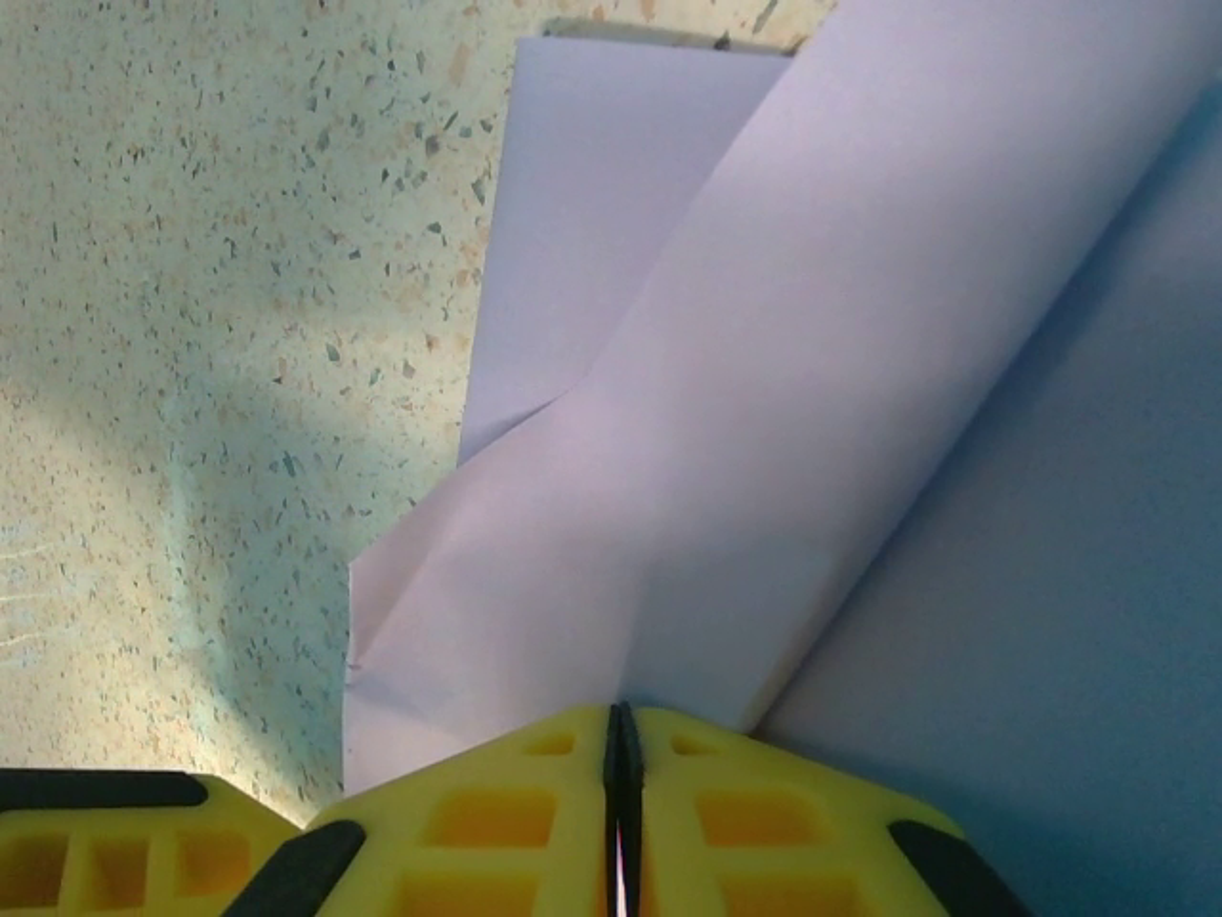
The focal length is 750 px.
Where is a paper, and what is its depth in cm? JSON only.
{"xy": [655, 539], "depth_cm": 8.7}
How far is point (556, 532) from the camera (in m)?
0.10
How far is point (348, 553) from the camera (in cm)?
13.2
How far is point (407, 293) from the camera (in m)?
0.11
